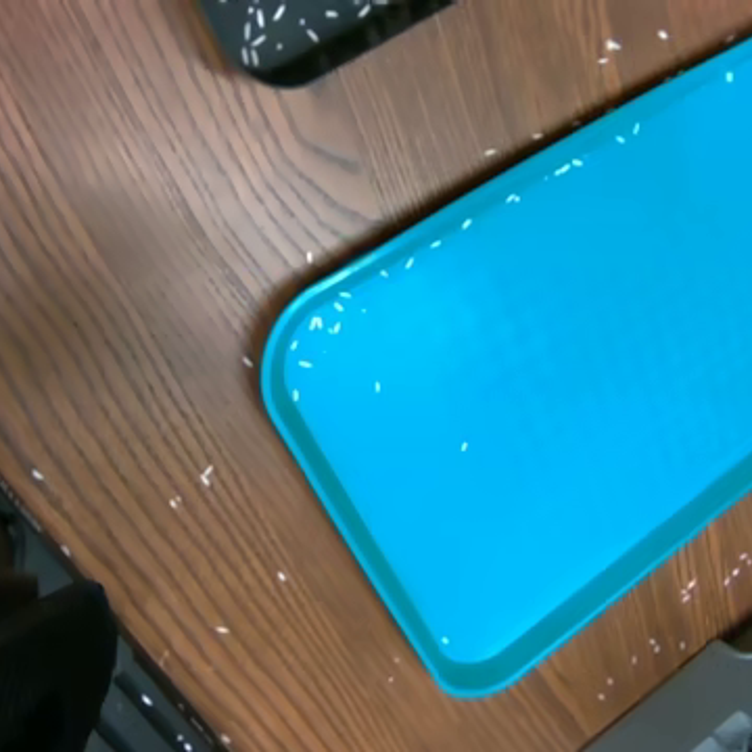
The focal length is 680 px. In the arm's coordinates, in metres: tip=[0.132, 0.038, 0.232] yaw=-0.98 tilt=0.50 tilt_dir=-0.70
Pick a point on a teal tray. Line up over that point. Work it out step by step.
Teal tray: at (548, 379)
Going straight down, the gripper lands at: (182, 295)
Offset right in the picture ≈ 0.201 m
Offset up in the picture ≈ -0.068 m
Picture right, in the arm's axes = (cos(yaw), sin(yaw)) = (cos(-0.98), sin(-0.98)) = (0.557, -0.830)
Picture up, in the arm's axes = (-sin(yaw), cos(yaw)) = (0.830, 0.557)
Move = offset right * picture right + offset up * picture up = 0.201 * (0.557, -0.830) + (-0.068) * (0.830, 0.557) = (0.056, -0.205) m
Goal = tip + move = (0.132, 0.038) + (0.056, -0.205) = (0.188, -0.167) m
Length of the move = sqrt(0.056^2 + (-0.205)^2) = 0.213 m
Lined up before moving (within 0.02 m)? 0.213 >= 0.02, so no
